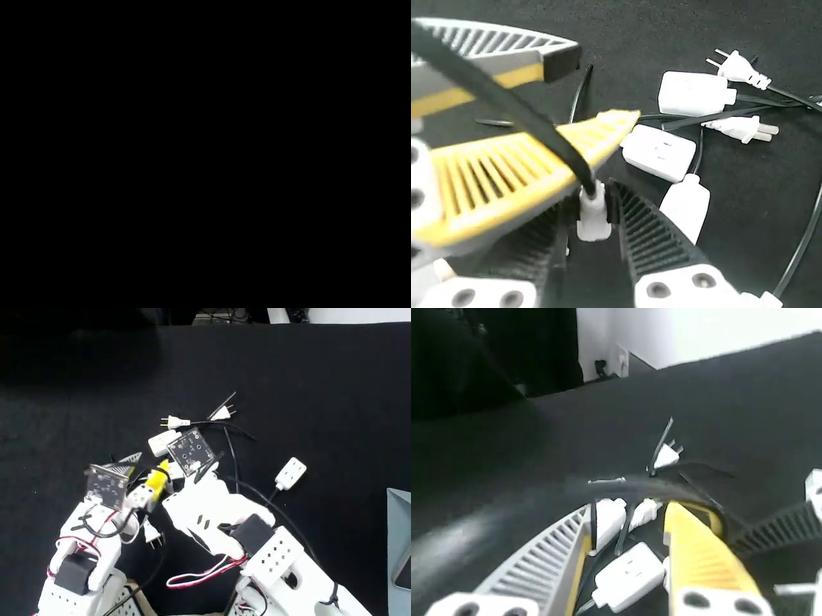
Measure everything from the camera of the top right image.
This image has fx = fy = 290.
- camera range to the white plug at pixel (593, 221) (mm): 122
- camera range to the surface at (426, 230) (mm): 62
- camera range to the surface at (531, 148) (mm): 85
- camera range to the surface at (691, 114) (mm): 232
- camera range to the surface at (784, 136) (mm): 227
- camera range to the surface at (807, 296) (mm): 189
